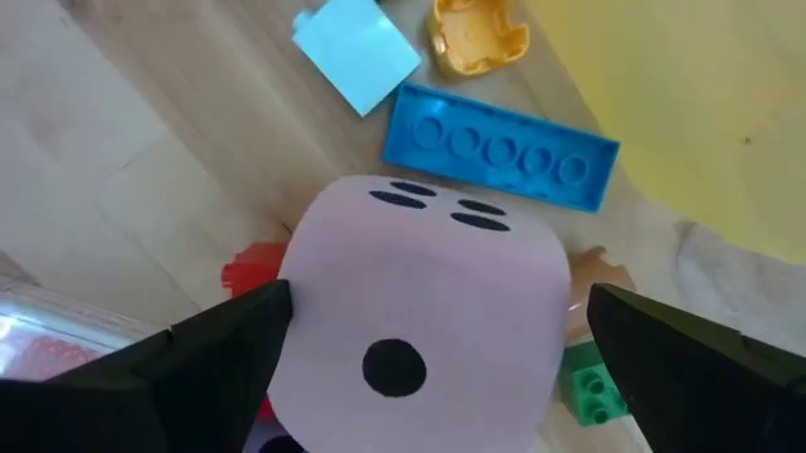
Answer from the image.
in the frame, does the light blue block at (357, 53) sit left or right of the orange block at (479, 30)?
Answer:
left
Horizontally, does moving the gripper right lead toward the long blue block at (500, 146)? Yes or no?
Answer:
yes
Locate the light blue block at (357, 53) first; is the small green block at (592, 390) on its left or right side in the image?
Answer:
right
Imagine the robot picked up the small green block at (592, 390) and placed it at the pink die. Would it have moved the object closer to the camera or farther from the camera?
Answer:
closer
